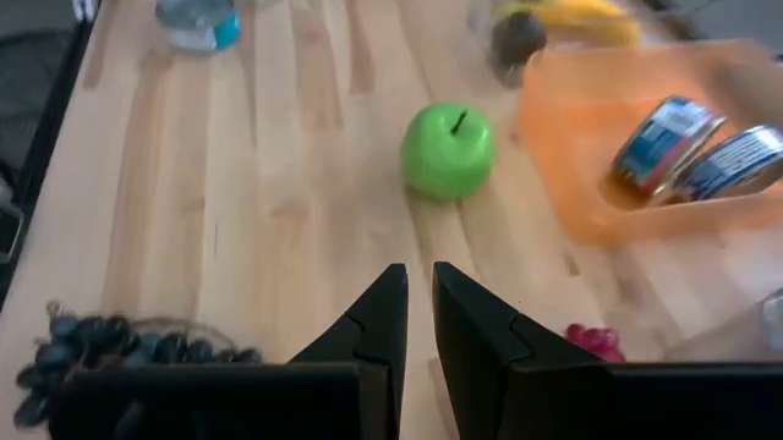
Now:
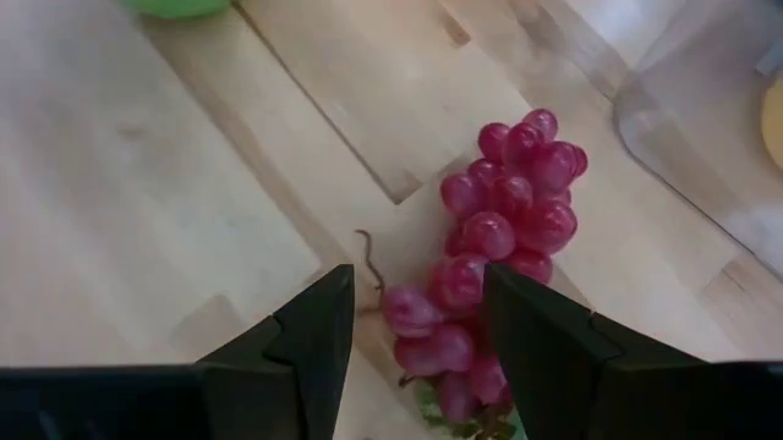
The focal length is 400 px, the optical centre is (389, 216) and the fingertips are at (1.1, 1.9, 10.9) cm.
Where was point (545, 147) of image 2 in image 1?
[605, 346]
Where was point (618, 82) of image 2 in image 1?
[671, 343]
